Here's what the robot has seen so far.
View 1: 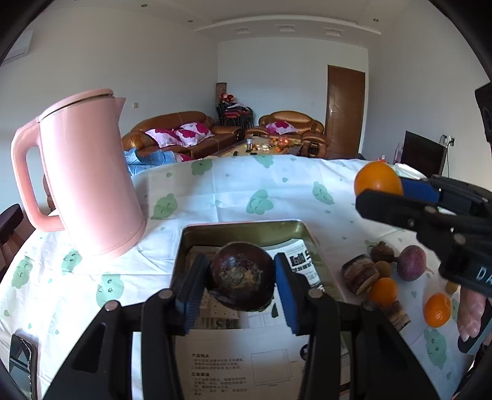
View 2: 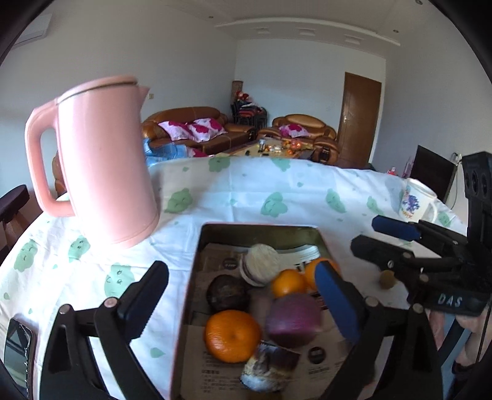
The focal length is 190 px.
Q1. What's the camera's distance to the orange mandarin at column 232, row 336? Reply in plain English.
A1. The orange mandarin at column 232, row 336 sits about 11.8 centimeters away.

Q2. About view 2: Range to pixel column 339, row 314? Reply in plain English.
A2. Roughly 7.0 centimeters from the viewpoint.

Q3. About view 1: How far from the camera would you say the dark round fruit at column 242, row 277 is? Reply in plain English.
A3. The camera is 10.1 centimeters from the dark round fruit at column 242, row 277.

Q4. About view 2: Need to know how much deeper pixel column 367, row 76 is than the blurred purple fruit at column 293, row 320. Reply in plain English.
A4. The gap is 244.2 centimeters.

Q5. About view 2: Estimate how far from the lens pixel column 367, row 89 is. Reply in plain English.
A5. 271.1 centimeters from the camera.

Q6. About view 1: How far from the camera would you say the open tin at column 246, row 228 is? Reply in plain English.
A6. The open tin at column 246, row 228 sits about 23.0 centimeters away.

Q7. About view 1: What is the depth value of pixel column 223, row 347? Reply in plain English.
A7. Close to 13.7 centimeters.

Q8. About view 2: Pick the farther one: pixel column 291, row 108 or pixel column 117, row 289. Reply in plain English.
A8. I think pixel column 291, row 108.

